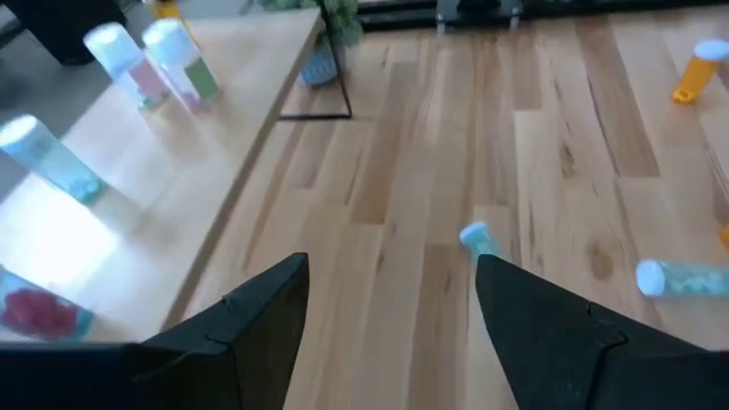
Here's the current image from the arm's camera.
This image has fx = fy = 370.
[request] If the camera photo were rotated 180 degrees, which side of the orange bottle at (712, 49) would the pale blue bottle at (31, 144) appear on: left or right?
[reply] right
[request] If you index the photo as a matrix with rows counted from the top, does the white cap at (649, 269) sit in an earlier row than the orange bottle at (712, 49)?
[reply] no
[request] Moving your eyes downward from the top of the picture, which do you hit first: the white cap at (649, 269) or the orange bottle at (712, 49)?
[reply] the orange bottle
[request] Going sideways from the left border of the picture to the orange bottle at (712, 49), would the path cross the pale blue bottle at (31, 144)'s horizontal position?
[reply] yes
[request] If the white cap at (649, 269) were pushed a little toward the right edge of the frame, would it get farther from the centre?
[reply] yes
[request] From the camera's view, is it false that the white cap at (649, 269) is to the left of the gripper?
[reply] yes
